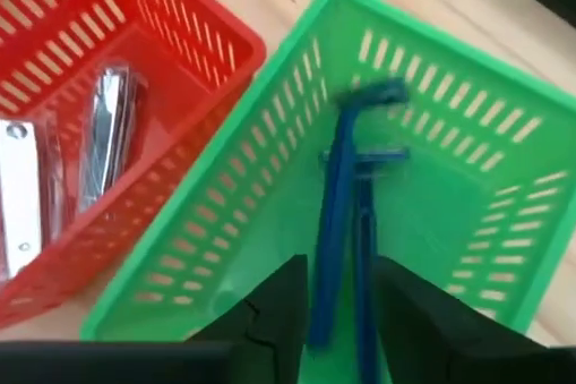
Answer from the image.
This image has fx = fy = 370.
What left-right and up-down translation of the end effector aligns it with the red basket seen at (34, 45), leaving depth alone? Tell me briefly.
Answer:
14 cm to the left and 7 cm up.
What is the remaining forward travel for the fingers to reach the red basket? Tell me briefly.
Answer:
About 9 cm.
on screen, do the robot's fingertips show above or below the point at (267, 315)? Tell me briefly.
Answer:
The robot's fingertips appear above the point at (267, 315) in the photo.
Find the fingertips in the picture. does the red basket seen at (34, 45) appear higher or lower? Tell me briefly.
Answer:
In the picture, the red basket seen at (34, 45) appears higher than the fingertips.
